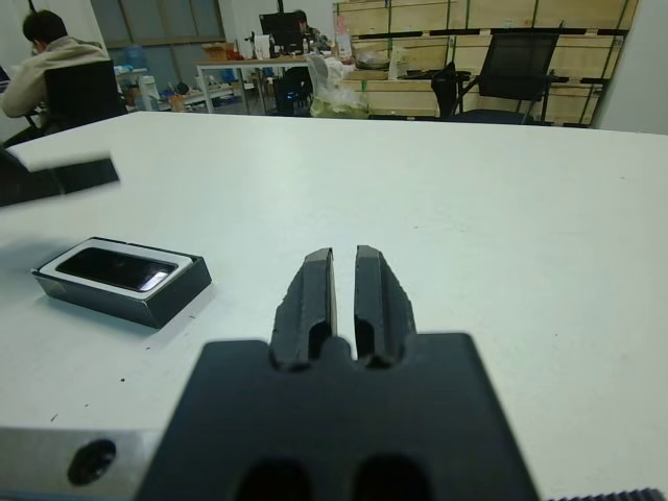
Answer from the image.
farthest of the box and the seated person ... the seated person
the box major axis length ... 11.1 centimetres
